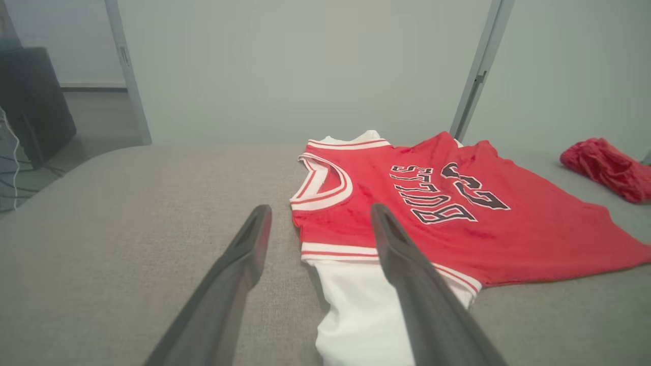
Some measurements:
How far off is pixel [391, 171] from whoever took this picture, in cm?
37.7 cm
What's the range from the camera to pixel [483, 245], in cm?
25.6 cm
8 cm: is pixel [462, 340] farther than that from the camera?
no
How far away does pixel [240, 66] sit from the point where this was shot, in cm?
64.5 cm
Is pixel [324, 325] or pixel [198, 211] the nearer one?
pixel [324, 325]
